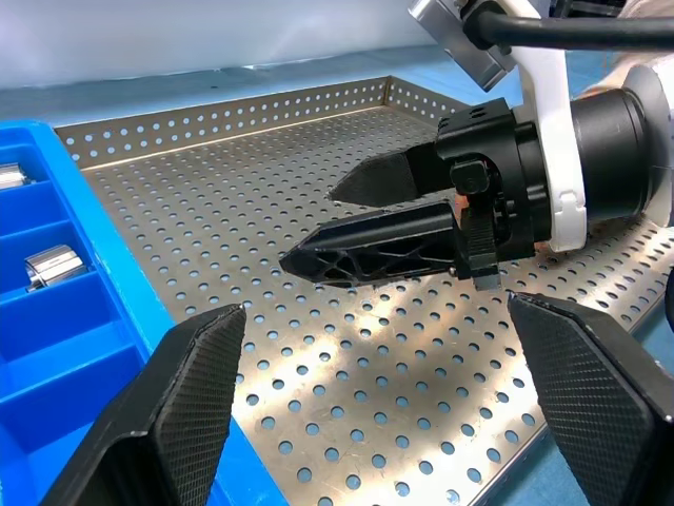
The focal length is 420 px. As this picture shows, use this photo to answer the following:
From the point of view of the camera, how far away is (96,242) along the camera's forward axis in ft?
0.645

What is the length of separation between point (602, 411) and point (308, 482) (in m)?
0.136

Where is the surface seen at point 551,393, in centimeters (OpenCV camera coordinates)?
(4.4, 2.9, 8.6)

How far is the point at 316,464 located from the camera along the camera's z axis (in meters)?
0.178

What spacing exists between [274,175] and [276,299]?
165mm

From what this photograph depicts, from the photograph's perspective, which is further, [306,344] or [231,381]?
[306,344]

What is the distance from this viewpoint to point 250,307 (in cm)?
24.5

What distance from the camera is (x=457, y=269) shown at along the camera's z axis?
0.488 ft

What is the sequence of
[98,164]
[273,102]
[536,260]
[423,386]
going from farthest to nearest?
[273,102], [98,164], [536,260], [423,386]

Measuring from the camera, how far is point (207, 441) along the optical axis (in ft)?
0.255

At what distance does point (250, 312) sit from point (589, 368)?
0.636 feet

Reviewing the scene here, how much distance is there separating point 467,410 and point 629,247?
0.230 m

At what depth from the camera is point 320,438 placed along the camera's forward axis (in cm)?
18.7

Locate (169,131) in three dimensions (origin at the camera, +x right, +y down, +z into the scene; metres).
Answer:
(-0.160, -0.118, 0.393)

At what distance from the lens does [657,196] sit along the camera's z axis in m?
0.142

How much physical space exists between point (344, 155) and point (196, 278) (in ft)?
0.730

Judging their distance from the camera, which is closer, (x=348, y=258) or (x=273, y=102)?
(x=348, y=258)

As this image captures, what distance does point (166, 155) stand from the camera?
1.280 ft

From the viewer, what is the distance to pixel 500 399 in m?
0.214

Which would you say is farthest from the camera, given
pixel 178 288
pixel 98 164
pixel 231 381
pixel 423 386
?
pixel 98 164

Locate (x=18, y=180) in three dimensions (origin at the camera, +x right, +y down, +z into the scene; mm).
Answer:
(-216, -50, 277)

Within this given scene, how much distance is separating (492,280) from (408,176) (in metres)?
0.098

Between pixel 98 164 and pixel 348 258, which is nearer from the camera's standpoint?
pixel 348 258
